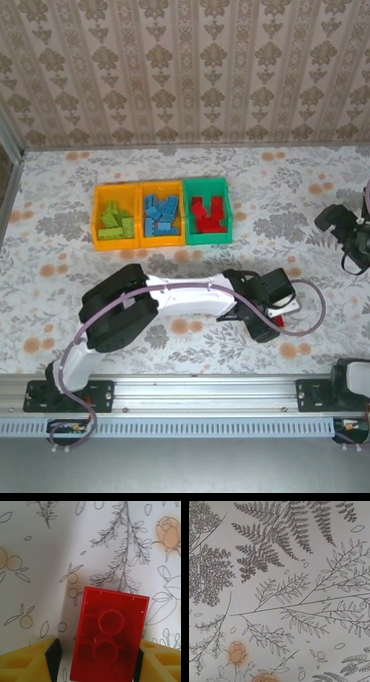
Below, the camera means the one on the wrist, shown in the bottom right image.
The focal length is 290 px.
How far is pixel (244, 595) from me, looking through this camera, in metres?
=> 0.255 m
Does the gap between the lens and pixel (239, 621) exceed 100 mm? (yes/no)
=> Yes
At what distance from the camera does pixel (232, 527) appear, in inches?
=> 10.1 in
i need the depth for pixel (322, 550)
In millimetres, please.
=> 234 mm
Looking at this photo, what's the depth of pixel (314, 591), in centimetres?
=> 23.6 cm
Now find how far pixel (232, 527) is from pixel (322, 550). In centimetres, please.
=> 8.2 cm
